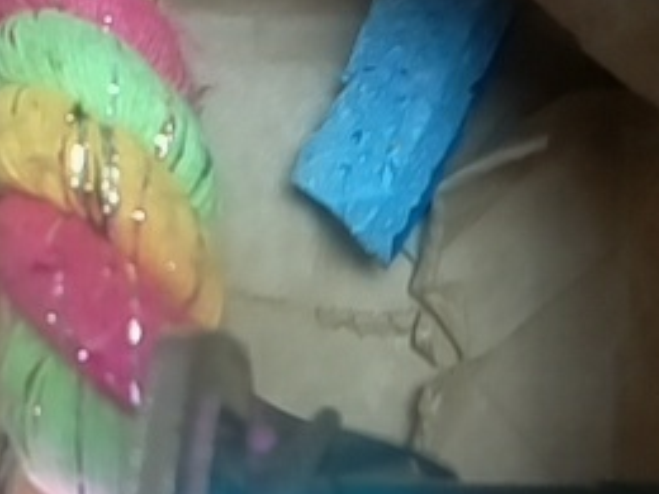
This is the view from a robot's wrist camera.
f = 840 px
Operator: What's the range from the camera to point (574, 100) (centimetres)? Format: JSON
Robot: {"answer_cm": 22.3}
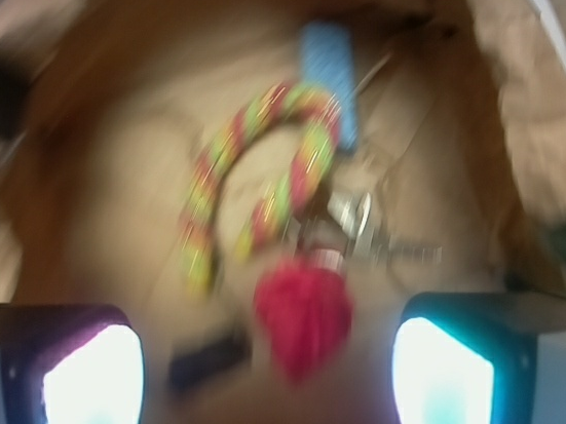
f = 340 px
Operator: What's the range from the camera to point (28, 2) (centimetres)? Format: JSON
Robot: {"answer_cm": 10.8}
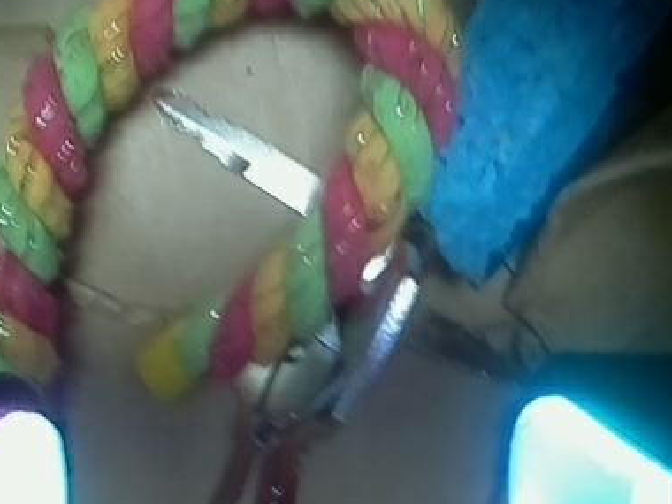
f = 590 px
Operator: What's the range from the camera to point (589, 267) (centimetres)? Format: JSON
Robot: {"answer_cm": 13.0}
